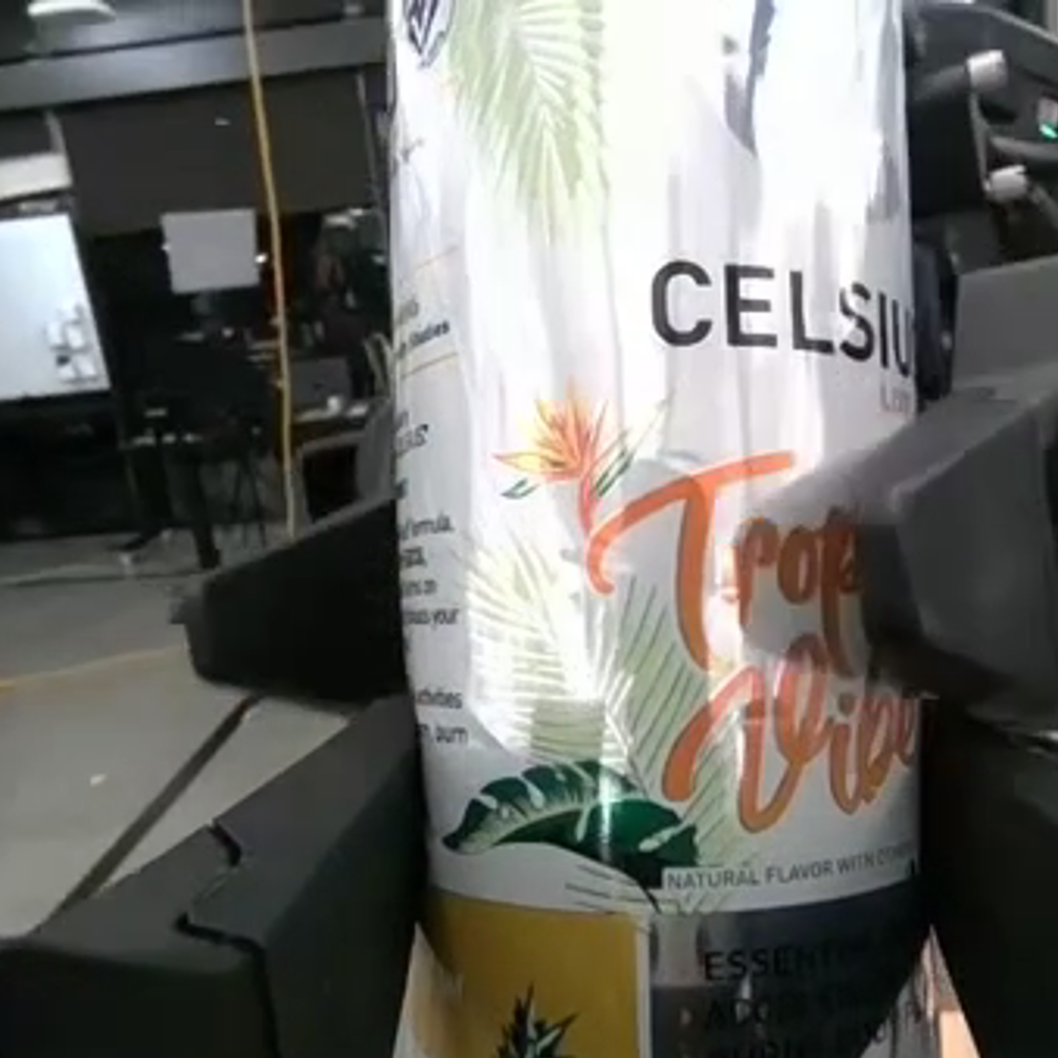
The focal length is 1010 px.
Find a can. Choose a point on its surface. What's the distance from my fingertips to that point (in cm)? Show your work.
Where the fingertips would meet: pixel (667, 749), depth: about 11.0 cm
Can: pixel (650, 223), depth: about 8.2 cm
Forward = object depth - fingertip depth = 8.2 - 11.0 = -2.8 cm
Right of the fingertips: about -0.4 cm
Down from the fingertips: about -4.7 cm
Distance = sqrt(forward^2 + right^2 + down^2) = sqrt((-2.8)^2 + (-0.4)^2 + (-4.7)^2) = 5.5 cm
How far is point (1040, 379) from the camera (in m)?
0.129
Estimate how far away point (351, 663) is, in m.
0.132
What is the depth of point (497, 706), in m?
0.084
